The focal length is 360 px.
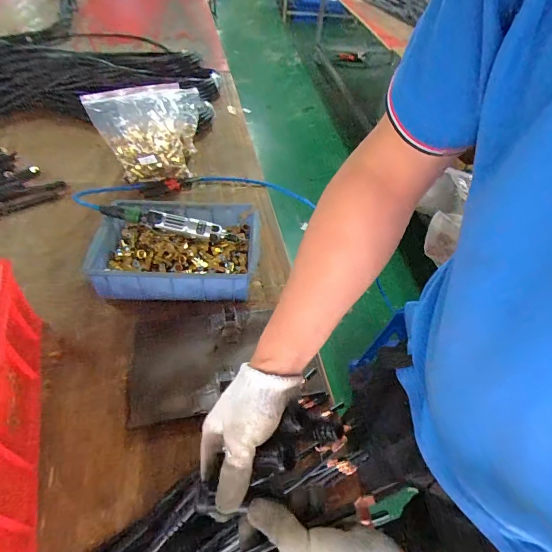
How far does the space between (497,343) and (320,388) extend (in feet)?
1.17

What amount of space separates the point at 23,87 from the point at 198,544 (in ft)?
4.25

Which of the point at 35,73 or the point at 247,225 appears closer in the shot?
the point at 247,225

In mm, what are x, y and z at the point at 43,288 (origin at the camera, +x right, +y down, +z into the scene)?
(-432, 24, 674)

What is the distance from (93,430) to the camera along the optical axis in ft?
1.73

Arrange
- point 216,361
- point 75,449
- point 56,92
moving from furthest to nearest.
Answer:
point 56,92
point 216,361
point 75,449

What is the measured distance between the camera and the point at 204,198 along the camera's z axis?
0.93m

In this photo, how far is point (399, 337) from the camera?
1.752ft

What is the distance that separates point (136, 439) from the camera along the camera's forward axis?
1.717 feet

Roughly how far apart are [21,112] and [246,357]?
109.2cm

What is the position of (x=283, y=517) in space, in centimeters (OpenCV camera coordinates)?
(0.6, 21.2, 32.0)

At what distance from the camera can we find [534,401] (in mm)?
243

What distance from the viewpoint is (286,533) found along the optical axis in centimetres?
30.8

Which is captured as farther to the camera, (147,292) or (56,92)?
(56,92)

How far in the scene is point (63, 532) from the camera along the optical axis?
0.44 meters

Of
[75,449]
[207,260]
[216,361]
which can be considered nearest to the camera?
[75,449]

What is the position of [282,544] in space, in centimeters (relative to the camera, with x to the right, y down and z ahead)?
(0.6, 22.4, 30.3)

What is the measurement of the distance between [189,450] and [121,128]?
0.69 m

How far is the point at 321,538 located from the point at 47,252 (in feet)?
2.31

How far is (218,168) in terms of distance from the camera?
1002 mm

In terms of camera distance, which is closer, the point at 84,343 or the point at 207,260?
the point at 84,343

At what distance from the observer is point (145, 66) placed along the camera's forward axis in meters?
1.21

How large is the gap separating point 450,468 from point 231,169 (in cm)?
87.2
